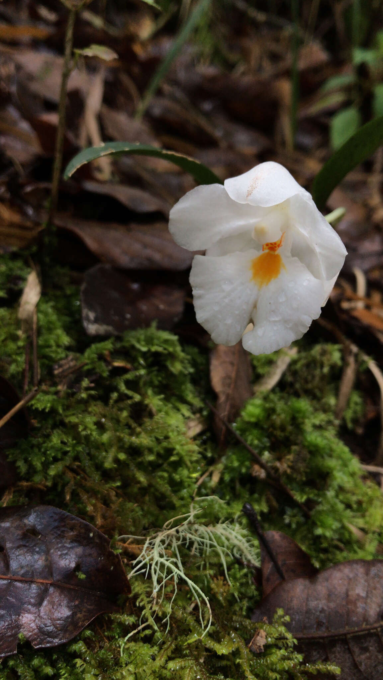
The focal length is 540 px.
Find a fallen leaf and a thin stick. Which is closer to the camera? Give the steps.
Fallen leaf: at (129, 244), depth ~ 20.6 cm
Thin stick: at (62, 111), depth ~ 18.4 cm
Compare the depths: 18.4 < 20.6
Closer: thin stick
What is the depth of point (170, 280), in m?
0.208
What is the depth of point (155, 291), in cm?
20.2
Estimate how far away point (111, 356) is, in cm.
18.2
